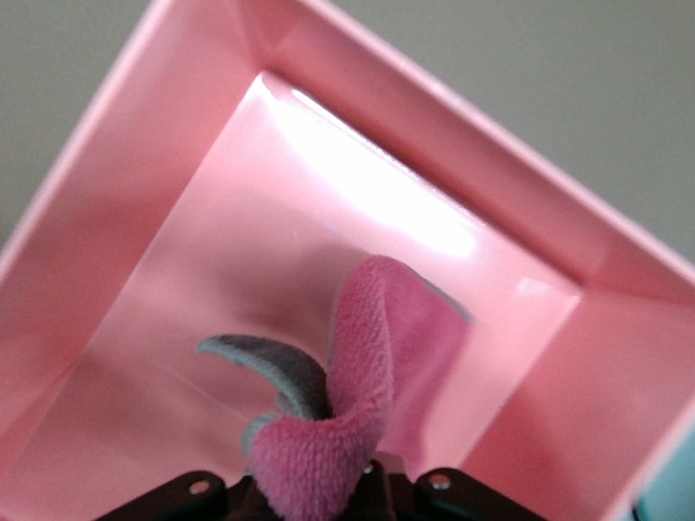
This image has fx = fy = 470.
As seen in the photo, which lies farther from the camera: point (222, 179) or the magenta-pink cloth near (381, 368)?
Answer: Point (222, 179).
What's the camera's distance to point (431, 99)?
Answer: 19.1 centimeters.
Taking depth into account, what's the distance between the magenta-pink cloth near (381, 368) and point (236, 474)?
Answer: 18.0 centimeters.
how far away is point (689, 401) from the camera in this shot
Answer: 18.9 centimeters.
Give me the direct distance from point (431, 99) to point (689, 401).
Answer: 16.7 centimeters.
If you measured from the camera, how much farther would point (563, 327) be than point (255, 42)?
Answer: 5.0 centimeters.
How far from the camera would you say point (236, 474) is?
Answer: 27.1 centimeters.
